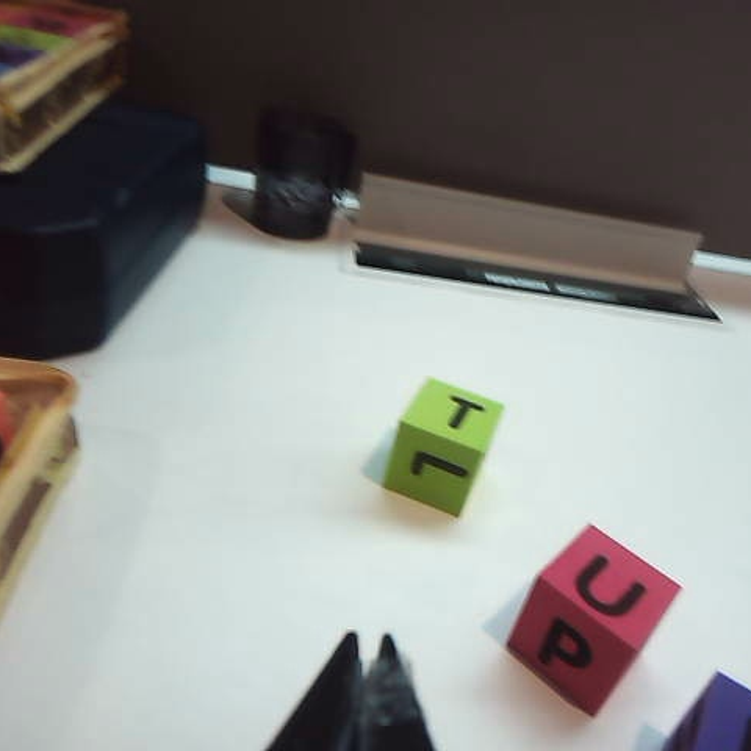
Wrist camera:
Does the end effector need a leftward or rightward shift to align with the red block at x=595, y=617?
right
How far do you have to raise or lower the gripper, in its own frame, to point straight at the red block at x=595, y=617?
down by 155 millimeters
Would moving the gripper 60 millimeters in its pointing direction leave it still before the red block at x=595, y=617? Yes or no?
yes
